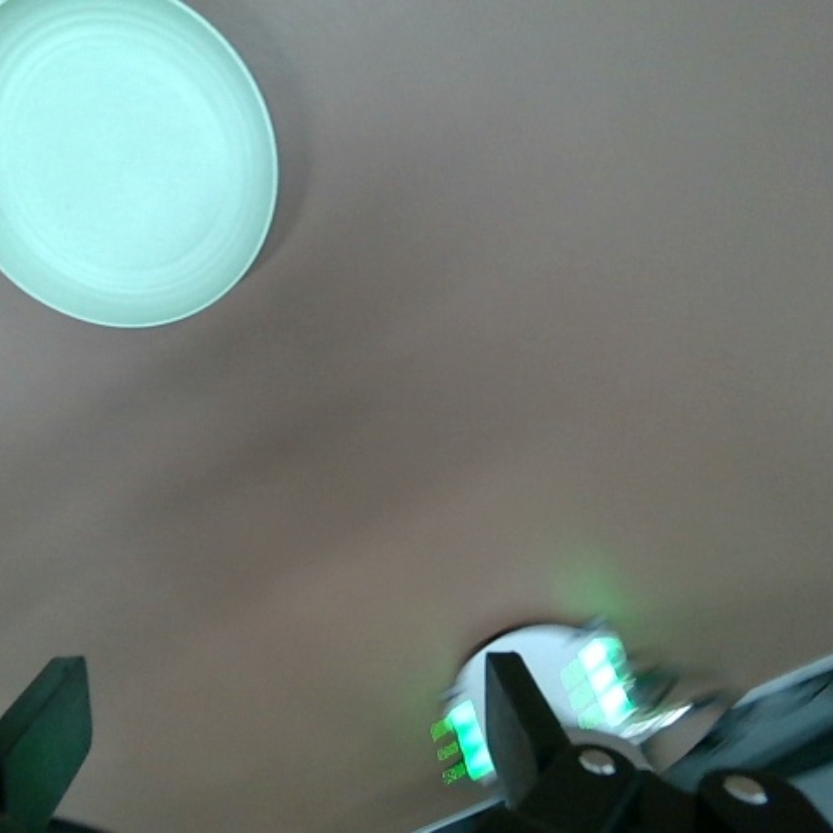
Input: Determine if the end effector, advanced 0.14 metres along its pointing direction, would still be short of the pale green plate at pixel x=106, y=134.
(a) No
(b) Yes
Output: (b)
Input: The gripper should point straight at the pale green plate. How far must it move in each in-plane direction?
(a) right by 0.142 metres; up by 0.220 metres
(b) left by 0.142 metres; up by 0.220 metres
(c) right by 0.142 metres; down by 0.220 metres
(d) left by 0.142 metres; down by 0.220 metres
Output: (b)
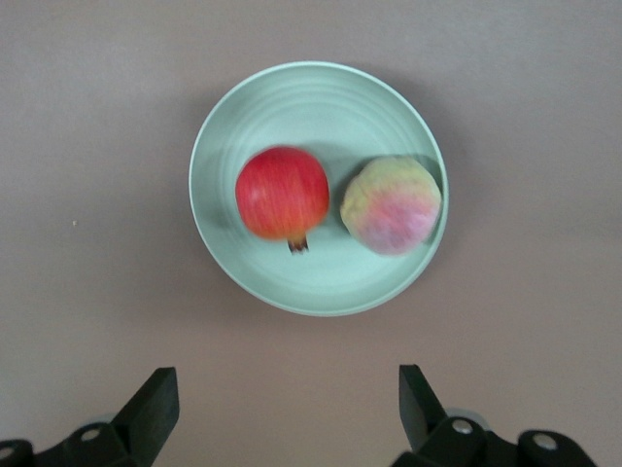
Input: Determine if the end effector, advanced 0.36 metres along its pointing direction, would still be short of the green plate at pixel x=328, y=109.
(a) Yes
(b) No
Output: (b)
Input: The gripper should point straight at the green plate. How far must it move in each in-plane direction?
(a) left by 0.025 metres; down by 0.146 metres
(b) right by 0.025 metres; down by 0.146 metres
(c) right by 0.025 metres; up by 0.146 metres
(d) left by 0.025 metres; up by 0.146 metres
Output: (c)
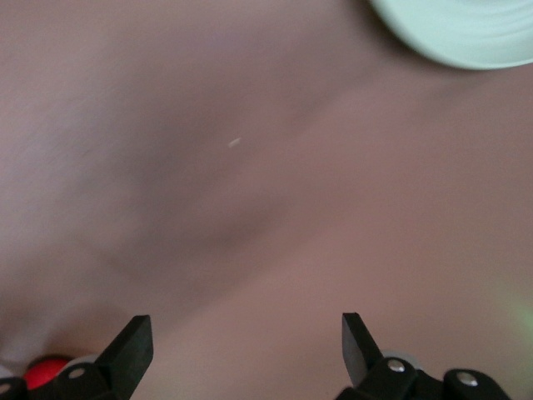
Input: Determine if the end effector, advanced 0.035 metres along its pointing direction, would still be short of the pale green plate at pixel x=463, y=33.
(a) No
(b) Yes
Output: (b)
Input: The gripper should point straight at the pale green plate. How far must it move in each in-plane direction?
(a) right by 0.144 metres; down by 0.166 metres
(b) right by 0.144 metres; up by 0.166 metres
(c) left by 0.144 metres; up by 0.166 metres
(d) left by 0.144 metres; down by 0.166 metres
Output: (b)
